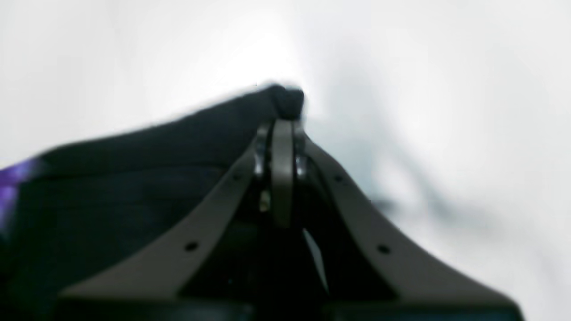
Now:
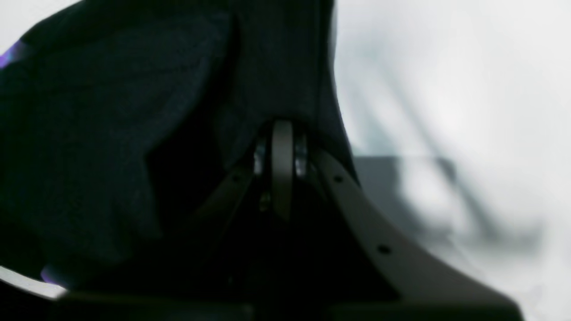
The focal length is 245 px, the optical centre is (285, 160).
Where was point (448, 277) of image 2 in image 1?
on the gripper
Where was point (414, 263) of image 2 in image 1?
on the gripper
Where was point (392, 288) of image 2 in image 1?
on the gripper
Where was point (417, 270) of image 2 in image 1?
on the gripper
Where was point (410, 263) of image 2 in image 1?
on the gripper
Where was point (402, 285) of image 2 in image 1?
on the gripper
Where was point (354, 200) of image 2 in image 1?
on the gripper
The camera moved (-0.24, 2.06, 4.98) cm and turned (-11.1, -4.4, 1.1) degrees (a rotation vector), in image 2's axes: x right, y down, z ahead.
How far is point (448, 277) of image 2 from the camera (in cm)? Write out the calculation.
Match in image 1: it moves with the camera, so can't triangulate
Depth by eye ≈ 5.1 cm
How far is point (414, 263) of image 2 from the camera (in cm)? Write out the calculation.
Match in image 1: it moves with the camera, so can't triangulate
Depth by eye ≈ 5.4 cm
